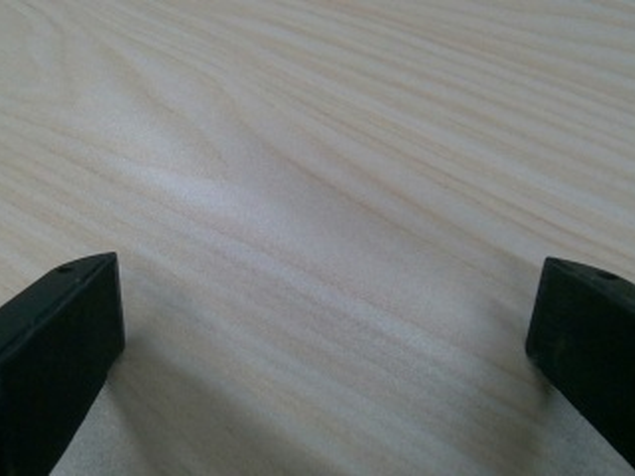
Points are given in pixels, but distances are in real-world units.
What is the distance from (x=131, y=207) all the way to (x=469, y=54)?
11.7cm

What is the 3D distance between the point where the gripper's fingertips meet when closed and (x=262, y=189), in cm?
2.4

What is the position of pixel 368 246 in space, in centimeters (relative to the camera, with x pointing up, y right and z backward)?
(-0.2, 1.2, -11.0)

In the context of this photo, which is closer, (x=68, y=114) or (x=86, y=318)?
(x=86, y=318)

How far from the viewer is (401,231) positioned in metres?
0.11

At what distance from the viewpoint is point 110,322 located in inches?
2.99

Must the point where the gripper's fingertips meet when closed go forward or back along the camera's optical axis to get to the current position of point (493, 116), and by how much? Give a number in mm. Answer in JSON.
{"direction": "forward", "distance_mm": 21}

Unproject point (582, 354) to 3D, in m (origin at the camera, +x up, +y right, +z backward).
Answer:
(-0.019, 0.043, -0.075)

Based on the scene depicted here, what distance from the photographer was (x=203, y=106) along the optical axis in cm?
12.8

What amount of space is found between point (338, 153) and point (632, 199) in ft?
0.26

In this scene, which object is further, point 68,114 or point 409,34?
point 409,34

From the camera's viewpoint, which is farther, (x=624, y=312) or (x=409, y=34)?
(x=409, y=34)

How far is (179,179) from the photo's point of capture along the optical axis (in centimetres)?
11.6

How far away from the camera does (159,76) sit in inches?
5.24

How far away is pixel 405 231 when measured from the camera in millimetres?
113

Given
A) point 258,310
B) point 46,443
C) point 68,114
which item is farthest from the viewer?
point 68,114

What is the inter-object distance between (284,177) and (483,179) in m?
0.06

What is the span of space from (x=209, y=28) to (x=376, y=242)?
96mm

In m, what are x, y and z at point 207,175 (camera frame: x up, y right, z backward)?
(0.017, -0.030, -0.117)

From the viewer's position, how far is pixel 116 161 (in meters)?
0.12

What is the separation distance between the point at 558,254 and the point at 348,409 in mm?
66

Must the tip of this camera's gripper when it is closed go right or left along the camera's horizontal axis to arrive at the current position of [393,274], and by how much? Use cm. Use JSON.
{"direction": "right", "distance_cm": 1.9}

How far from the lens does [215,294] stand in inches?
3.99

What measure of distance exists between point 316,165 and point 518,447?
8.1 cm

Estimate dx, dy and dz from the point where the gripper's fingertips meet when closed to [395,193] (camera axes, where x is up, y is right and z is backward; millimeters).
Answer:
(19, 22, -6)

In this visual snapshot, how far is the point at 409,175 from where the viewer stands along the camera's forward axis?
0.399 ft

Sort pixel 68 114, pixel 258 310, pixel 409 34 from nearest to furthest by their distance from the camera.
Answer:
pixel 258 310, pixel 68 114, pixel 409 34
